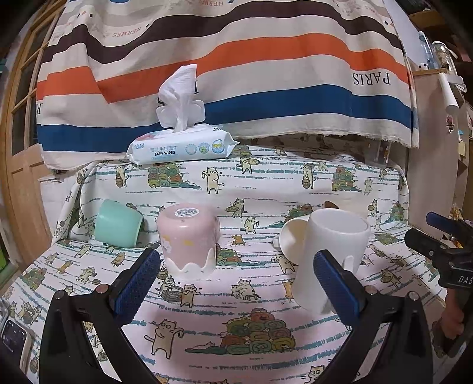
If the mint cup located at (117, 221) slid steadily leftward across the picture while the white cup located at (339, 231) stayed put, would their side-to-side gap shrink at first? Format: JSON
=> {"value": "no"}
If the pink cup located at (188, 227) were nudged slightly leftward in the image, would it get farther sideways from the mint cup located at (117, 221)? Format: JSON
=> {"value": "no"}
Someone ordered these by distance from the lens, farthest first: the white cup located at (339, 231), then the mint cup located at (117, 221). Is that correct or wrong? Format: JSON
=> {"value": "wrong"}
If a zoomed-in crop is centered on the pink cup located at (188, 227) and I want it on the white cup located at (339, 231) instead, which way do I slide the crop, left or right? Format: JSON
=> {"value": "right"}
